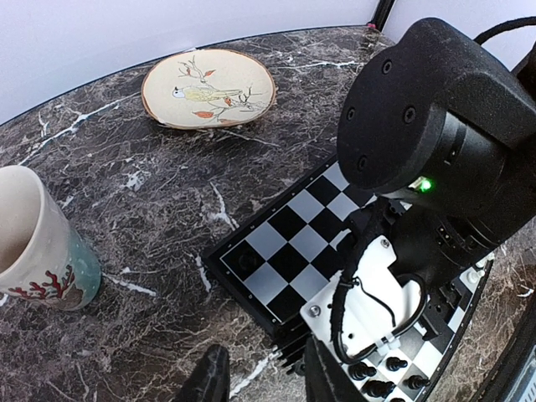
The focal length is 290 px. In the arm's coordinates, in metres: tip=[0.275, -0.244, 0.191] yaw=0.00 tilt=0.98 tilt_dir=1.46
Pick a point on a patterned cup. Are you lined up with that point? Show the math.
Patterned cup: pixel (38, 243)
Going straight down, the gripper lands at: (237, 358)
Offset right in the picture ≈ -0.139 m
Offset up in the picture ≈ 0.052 m
Picture right, in the arm's axes = (cos(yaw), sin(yaw)) = (cos(0.00), sin(0.00)) = (1.000, 0.000)
Picture up, in the arm's axes = (-sin(yaw), cos(yaw)) = (0.000, 1.000)
Move = offset right · picture right + offset up · picture up = -0.139 · (1.000, 0.000) + 0.052 · (0.000, 1.000) = (-0.139, 0.052) m
Goal = tip + move = (0.275, -0.244) + (-0.139, 0.052) = (0.136, -0.192) m
Length of the move = √((-0.139)² + 0.052²) = 0.148 m
Lined up (within 0.02 m)? 0.148 ≥ 0.02, so no
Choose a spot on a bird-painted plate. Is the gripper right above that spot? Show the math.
Bird-painted plate: pixel (208, 88)
Going straight down, the gripper lands at: (237, 358)
Offset right in the picture ≈ -0.058 m
Offset up in the picture ≈ 0.359 m
Picture right, in the arm's axes = (cos(yaw), sin(yaw)) = (cos(0.00), sin(0.00)) = (1.000, 0.000)
Picture up, in the arm's axes = (-sin(yaw), cos(yaw)) = (0.000, 1.000)
Move = offset right · picture right + offset up · picture up = -0.058 · (1.000, 0.000) + 0.359 · (0.000, 1.000) = (-0.058, 0.359) m
Goal = tip + move = (0.275, -0.244) + (-0.058, 0.359) = (0.217, 0.115) m
Length of the move = √((-0.058)² + 0.359²) = 0.364 m
Lined up (within 0.02 m)? 0.364 ≥ 0.02, so no
